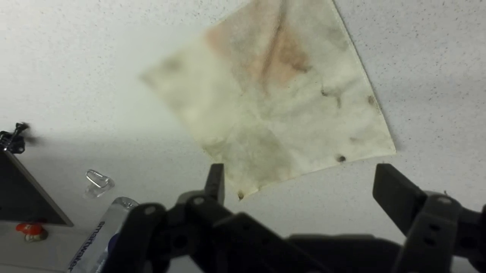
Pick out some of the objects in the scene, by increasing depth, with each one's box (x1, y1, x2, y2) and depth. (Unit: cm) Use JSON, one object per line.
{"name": "stained beige cloth", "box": [144, 0, 396, 198], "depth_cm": 40.7}
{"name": "clear plastic water bottle", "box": [66, 197, 138, 273], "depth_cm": 52.3}
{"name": "clear plastic hook", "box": [84, 169, 114, 199], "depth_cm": 62.1}
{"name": "red plastic object", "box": [16, 223, 43, 235], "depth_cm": 82.0}

